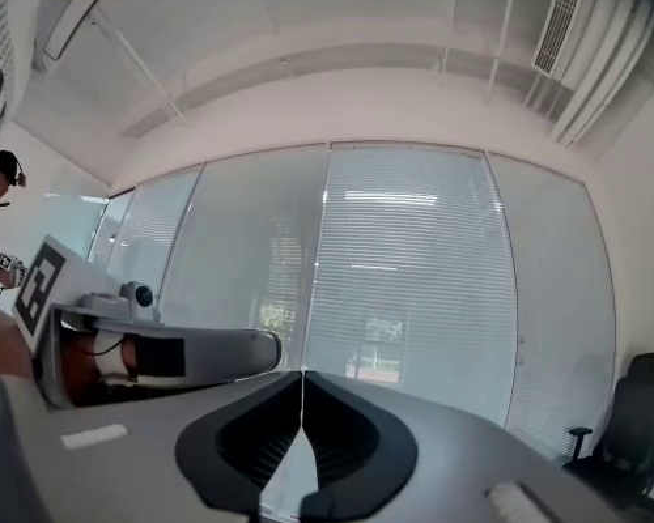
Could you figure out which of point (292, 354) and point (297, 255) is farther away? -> For point (292, 354) versus point (297, 255), the deeper object is point (297, 255).
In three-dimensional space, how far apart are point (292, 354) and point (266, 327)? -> As the crow flies, point (292, 354) to point (266, 327) is 18.0 cm.
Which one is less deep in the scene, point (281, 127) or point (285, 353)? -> Of point (281, 127) and point (285, 353), the camera is closer to point (285, 353).
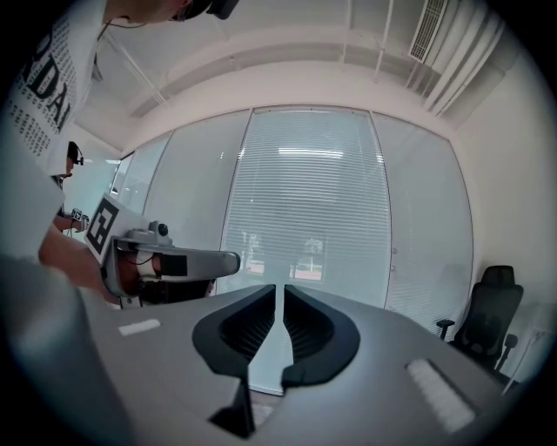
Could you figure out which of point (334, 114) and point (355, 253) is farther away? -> For point (334, 114) versus point (355, 253), the deeper object is point (334, 114).
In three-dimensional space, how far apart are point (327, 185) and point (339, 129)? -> As the crow flies, point (327, 185) to point (339, 129) is 50.8 cm.
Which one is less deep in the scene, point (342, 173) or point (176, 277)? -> Of point (342, 173) and point (176, 277), the camera is closer to point (176, 277).
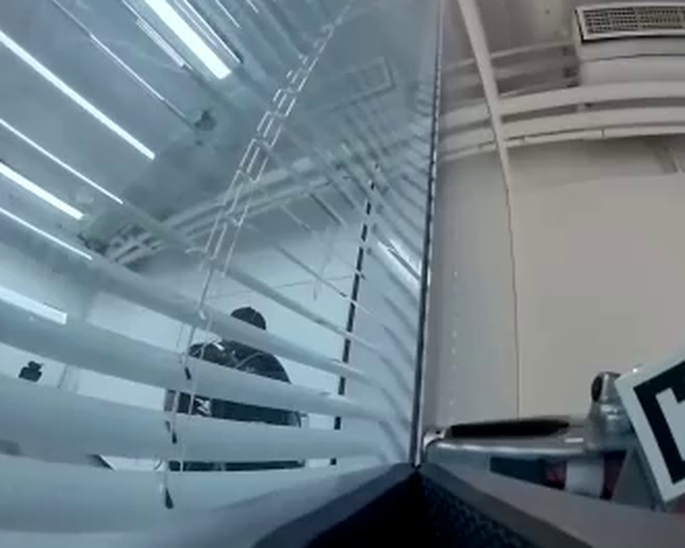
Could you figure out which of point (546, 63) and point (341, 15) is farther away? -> For point (546, 63) versus point (341, 15), the deeper object is point (546, 63).
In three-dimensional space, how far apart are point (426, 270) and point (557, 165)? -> As the crow flies, point (426, 270) to point (557, 165) is 207.5 cm.
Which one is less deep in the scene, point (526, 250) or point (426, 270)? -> Of point (526, 250) and point (426, 270), the camera is closer to point (426, 270).
